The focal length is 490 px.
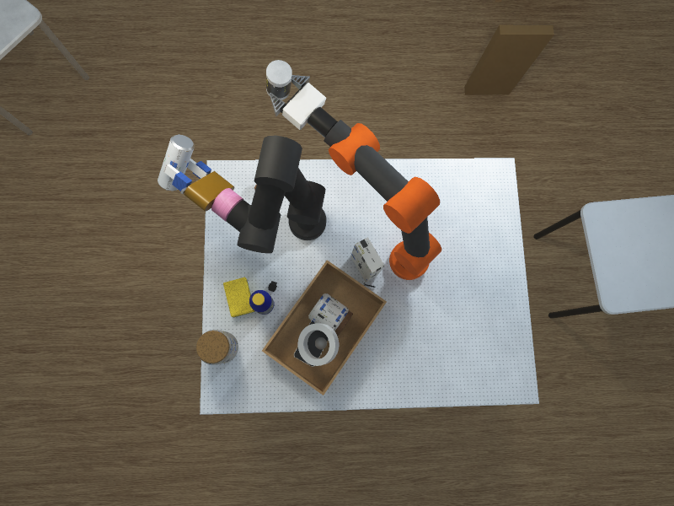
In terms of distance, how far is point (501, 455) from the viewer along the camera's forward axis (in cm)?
217.5

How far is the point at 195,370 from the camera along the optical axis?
7.185ft

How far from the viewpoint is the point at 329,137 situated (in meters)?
1.18

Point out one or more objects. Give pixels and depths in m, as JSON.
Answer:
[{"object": "sponge", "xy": [238, 297], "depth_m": 1.373}, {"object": "can", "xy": [175, 159], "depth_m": 1.108}, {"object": "bottle", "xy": [261, 302], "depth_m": 1.261}]

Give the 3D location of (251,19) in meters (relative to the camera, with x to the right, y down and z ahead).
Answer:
(-0.441, -1.200, 2.542)

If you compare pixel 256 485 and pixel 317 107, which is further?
pixel 256 485

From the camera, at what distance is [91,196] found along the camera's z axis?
232.4 cm

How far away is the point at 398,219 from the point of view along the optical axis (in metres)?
1.09

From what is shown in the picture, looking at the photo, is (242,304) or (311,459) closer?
(242,304)

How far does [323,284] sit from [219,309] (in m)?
0.30

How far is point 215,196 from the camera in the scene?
111.5 centimetres

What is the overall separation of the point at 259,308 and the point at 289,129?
1.37m

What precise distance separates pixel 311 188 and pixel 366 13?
5.842ft

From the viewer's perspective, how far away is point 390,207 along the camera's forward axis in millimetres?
1066

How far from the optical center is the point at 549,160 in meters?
2.46

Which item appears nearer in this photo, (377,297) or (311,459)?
(377,297)

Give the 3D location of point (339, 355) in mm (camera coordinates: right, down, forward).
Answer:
(8, 287, 1381)

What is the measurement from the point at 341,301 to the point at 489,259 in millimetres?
457
